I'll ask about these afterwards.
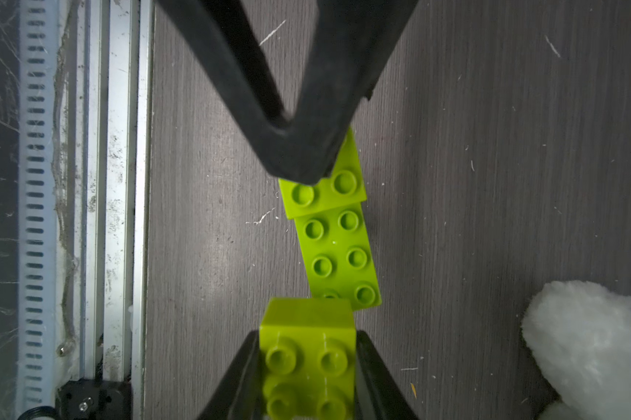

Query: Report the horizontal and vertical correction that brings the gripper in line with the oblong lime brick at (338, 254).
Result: 0.011 m to the right, then 0.019 m up.
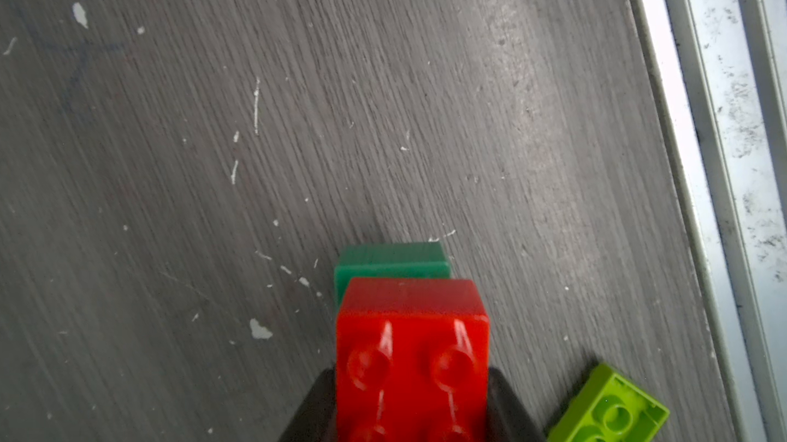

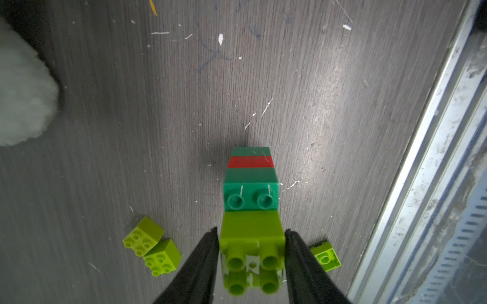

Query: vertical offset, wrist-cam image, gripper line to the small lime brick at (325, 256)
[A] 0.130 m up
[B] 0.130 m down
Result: B
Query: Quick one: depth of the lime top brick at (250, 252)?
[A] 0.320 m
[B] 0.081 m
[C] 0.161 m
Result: B
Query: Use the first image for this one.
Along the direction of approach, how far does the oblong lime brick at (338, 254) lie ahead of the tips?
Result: 0.026 m.
